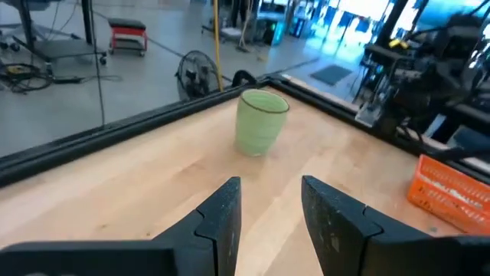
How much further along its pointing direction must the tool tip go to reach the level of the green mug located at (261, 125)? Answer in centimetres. Around 30.1cm forward.
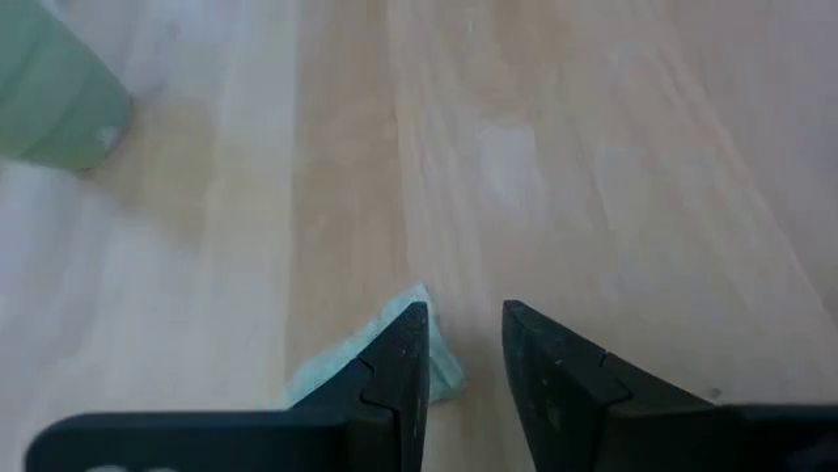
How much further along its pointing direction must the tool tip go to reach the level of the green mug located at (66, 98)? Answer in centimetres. Around 12.5cm forward.
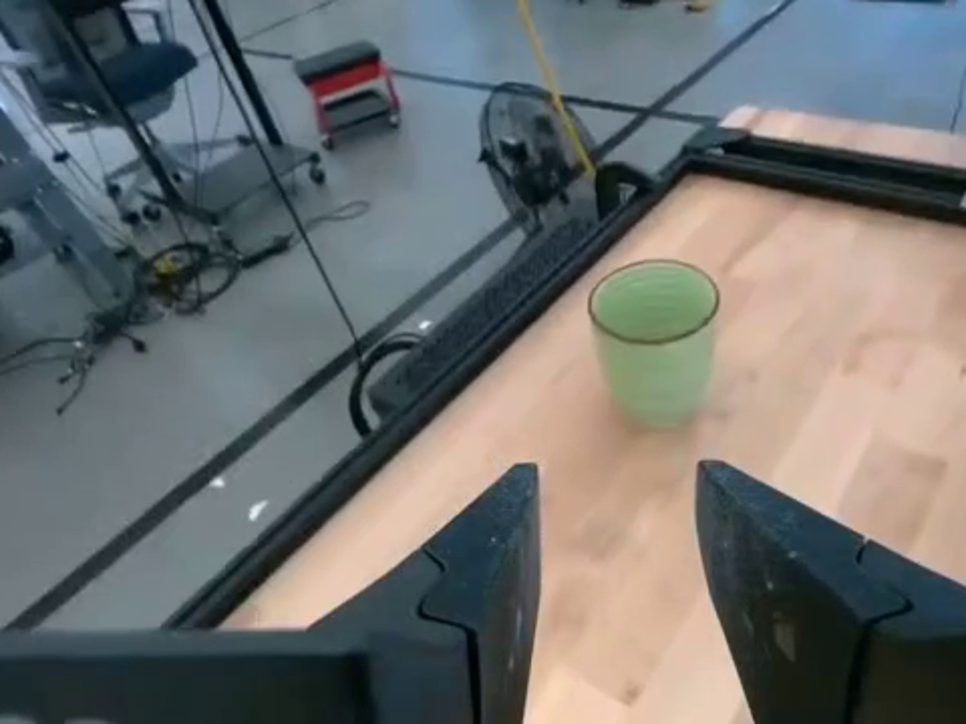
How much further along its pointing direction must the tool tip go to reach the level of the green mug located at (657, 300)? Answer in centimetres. Around 37.0cm forward.
